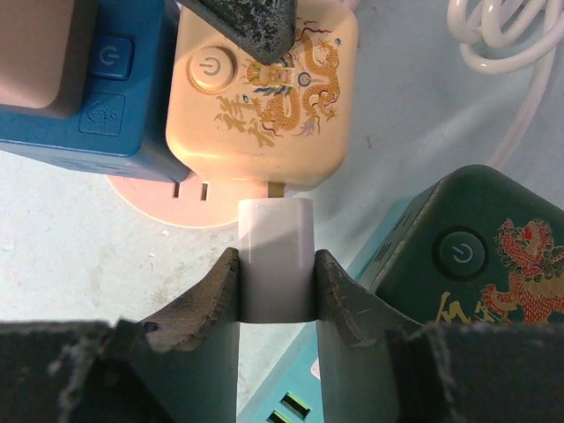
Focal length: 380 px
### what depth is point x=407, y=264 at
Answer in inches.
4.3

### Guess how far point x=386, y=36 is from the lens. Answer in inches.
8.1

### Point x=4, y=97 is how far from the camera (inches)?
3.8

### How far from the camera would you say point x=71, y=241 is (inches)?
7.9

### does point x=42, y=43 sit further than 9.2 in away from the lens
no

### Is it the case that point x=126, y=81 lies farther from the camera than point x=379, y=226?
no

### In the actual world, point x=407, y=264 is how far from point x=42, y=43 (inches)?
4.5

